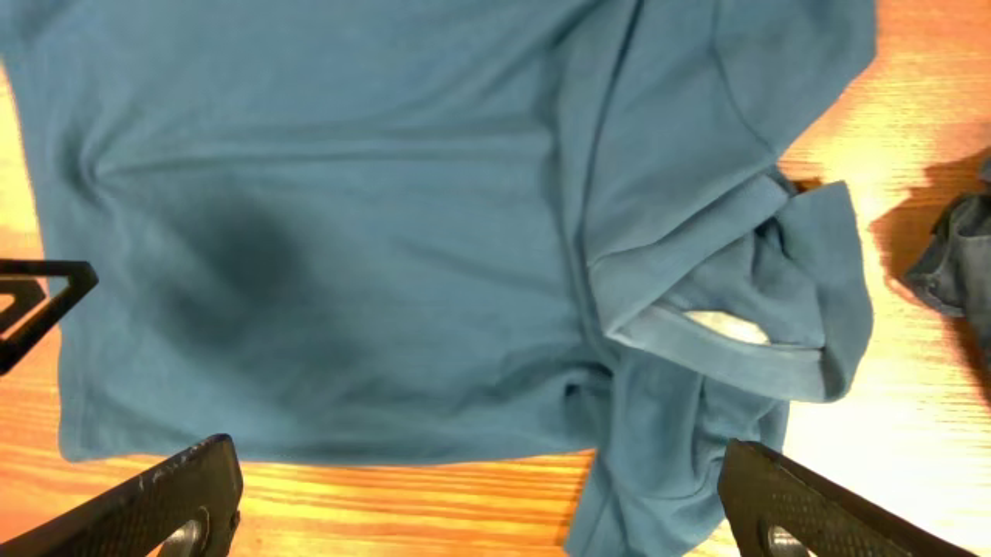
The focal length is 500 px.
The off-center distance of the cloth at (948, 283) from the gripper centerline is two hundred seventy-three millimetres right.
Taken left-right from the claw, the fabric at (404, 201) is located sixty-three millimetres left.
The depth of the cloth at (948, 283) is two hundred ninety-eight millimetres.
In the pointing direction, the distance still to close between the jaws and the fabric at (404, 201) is two hundred seventy-seven millimetres.
